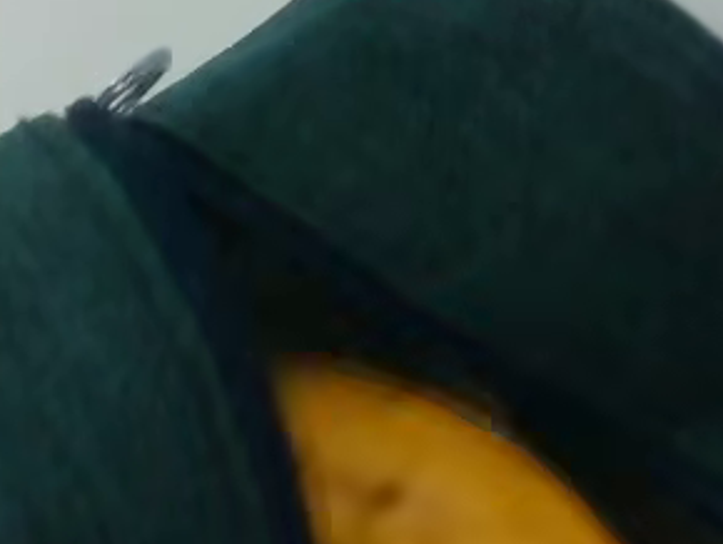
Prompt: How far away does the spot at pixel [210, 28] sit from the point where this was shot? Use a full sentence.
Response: Relative to the camera, the spot at pixel [210, 28] sits at a depth of 36.4 centimeters.

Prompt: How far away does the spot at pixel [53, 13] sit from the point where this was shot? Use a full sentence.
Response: Relative to the camera, the spot at pixel [53, 13] sits at a depth of 36.3 centimeters.

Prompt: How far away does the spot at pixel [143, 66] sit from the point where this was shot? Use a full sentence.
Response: Relative to the camera, the spot at pixel [143, 66] sits at a depth of 35.7 centimeters.

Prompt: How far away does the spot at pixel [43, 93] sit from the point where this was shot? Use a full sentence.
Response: Relative to the camera, the spot at pixel [43, 93] sits at a depth of 35.6 centimeters.

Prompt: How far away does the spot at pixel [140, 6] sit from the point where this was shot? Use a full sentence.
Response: Relative to the camera, the spot at pixel [140, 6] sits at a depth of 36.4 centimeters.

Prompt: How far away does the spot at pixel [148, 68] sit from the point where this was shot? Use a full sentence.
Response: Relative to the camera, the spot at pixel [148, 68] sits at a depth of 35.6 centimeters.

